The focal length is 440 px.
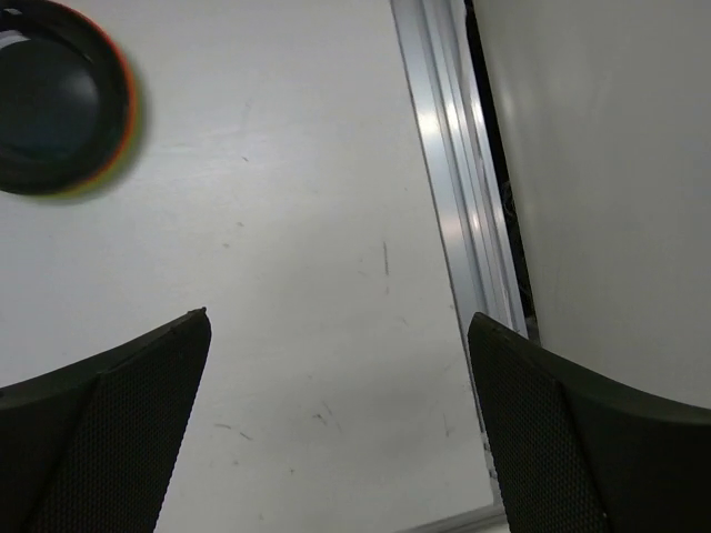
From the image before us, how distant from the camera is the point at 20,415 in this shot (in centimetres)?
6.6

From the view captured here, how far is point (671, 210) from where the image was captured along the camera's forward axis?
264 millimetres

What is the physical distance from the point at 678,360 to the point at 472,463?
20.9 centimetres

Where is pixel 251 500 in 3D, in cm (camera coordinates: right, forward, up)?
(-9.5, 39.5, -20.8)

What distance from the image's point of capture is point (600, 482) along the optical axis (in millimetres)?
69

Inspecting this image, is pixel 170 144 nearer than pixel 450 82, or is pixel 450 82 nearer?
pixel 170 144

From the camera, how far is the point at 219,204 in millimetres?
381

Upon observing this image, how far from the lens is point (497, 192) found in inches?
16.37

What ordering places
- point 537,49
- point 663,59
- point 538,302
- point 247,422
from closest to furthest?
1. point 663,59
2. point 537,49
3. point 247,422
4. point 538,302

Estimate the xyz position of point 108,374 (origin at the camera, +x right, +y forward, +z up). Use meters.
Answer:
(-0.051, 0.090, -0.021)

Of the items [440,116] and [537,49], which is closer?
[537,49]

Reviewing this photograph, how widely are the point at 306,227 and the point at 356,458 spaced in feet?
0.718

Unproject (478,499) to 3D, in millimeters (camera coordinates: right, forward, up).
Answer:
(119, 420, -220)

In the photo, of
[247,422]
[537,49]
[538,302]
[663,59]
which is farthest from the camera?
[538,302]

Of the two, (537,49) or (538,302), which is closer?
(537,49)

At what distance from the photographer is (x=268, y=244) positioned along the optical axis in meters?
0.387

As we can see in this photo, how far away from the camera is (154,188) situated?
1.227ft

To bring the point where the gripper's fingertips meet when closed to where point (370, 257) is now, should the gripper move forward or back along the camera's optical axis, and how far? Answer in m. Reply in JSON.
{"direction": "forward", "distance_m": 0.249}

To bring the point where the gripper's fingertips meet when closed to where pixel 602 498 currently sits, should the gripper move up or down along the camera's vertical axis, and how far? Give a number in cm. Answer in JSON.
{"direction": "down", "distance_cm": 2.0}

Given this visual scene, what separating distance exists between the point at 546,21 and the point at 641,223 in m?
0.175

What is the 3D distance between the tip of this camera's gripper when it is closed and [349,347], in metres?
0.255

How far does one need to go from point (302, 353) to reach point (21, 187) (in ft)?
0.861

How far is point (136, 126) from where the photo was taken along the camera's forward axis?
14.57 inches

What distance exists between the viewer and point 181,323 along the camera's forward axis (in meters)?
0.129

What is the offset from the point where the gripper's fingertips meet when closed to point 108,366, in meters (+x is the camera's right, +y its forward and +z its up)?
(-0.047, -0.056, -0.004)

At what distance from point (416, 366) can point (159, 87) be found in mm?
337

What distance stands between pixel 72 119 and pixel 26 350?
0.198 metres
